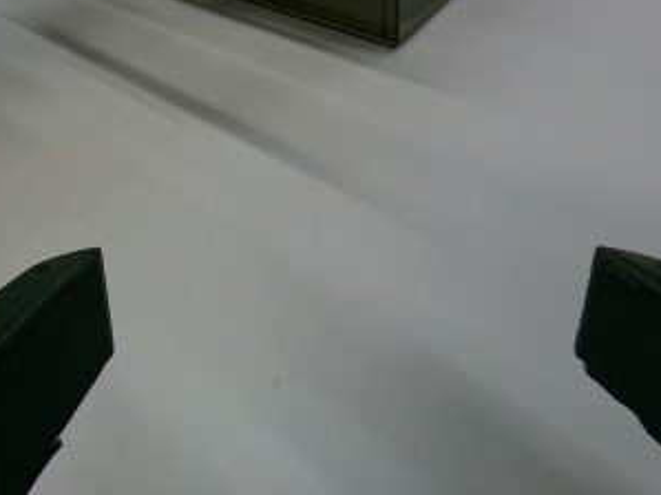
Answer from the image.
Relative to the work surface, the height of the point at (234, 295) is 0.000 m.
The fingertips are 0.047 m off the work surface.
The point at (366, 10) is 0.017 m above the work surface.
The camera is 0.143 m above the work surface.
